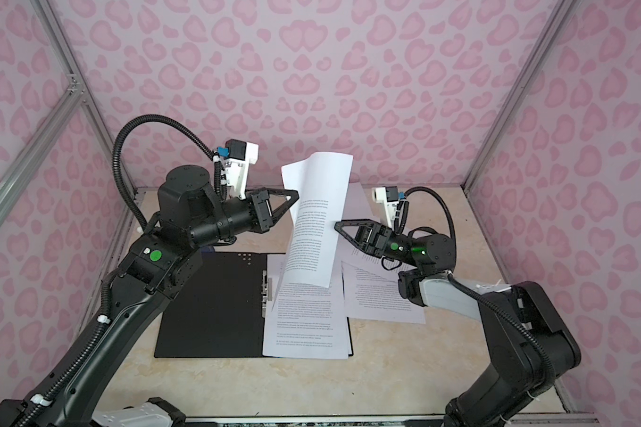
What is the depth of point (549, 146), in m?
0.908
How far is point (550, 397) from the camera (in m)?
0.812
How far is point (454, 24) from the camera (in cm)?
86.7
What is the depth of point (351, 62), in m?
0.943
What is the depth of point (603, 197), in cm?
75.8
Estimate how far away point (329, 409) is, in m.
0.795
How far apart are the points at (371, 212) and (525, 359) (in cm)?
72.9
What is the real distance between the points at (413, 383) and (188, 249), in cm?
65.6
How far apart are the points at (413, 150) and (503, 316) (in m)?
0.770
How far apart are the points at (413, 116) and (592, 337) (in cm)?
70.0
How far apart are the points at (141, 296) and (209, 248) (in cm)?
62.6
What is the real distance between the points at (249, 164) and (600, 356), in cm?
86.4
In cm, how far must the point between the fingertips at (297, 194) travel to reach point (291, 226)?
5.5
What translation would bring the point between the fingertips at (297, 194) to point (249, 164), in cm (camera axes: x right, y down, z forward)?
-7.6, -4.3, -5.8
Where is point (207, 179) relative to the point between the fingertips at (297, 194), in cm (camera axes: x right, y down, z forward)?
-12.4, -1.1, -14.1
